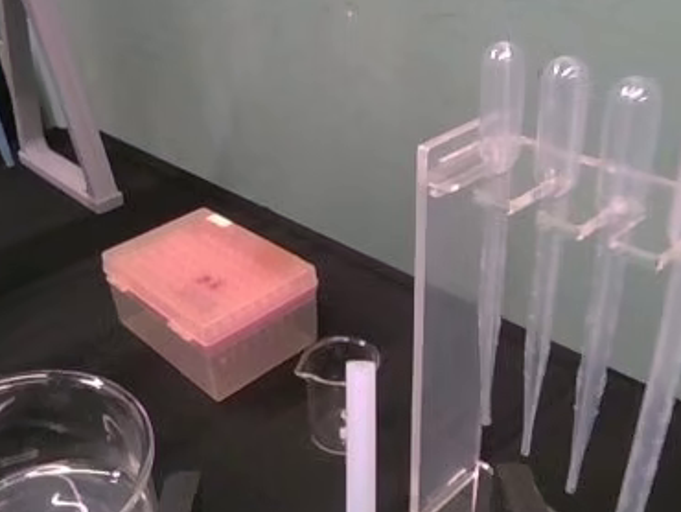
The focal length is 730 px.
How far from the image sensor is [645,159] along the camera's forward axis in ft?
0.651

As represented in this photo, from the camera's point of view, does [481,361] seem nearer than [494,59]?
No

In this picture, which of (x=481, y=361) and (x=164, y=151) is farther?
(x=164, y=151)

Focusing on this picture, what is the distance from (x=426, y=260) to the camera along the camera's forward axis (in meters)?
0.260

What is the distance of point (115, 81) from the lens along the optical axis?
1.287 metres

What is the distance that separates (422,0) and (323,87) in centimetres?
19.8

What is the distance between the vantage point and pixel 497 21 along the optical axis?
68.6 cm

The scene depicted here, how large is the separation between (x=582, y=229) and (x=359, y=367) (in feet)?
0.292

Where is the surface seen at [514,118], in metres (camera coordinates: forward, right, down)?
(0.229, 0.054, -0.043)

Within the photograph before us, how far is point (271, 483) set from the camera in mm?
361

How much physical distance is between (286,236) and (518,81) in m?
0.361

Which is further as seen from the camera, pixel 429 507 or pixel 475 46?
pixel 475 46

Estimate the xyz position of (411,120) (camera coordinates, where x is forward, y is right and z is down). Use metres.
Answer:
(0.816, 0.079, -0.152)

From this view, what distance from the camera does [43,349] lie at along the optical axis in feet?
1.505

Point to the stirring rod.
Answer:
(361, 494)

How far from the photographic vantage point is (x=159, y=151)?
127.7 cm

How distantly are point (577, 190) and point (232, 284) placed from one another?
0.789 feet

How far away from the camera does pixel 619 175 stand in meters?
0.202
